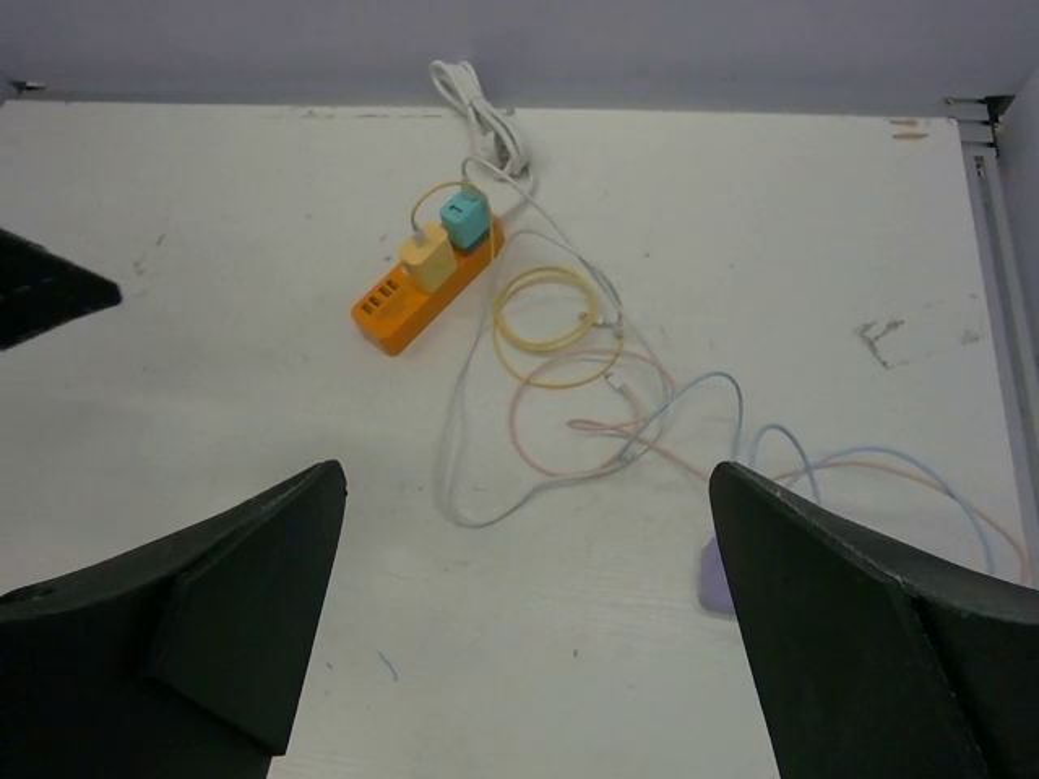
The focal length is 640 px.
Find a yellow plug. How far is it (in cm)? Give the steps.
Location: (427, 255)
Endpoints: (409, 275), (449, 241)
Apparent span = √((449 - 409)² + (275 - 241)²) = 52 px
Physical span ≈ 4.3 cm
Depth = focal length × physical span / apparent span = 640 × 4.3 / 52 = 52.9 cm
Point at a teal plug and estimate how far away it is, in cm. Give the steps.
Location: (463, 215)
Endpoints: (450, 201), (483, 239)
Apparent span = √((483 - 450)² + (239 - 201)²) = 50 px
Physical span ≈ 4.3 cm
Depth = focal length × physical span / apparent span = 640 × 4.3 / 50 = 55.0 cm
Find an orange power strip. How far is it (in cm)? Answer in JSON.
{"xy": [398, 309], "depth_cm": 55.3}
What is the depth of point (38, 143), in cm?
75.2
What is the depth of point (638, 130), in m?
0.650
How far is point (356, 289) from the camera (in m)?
0.605
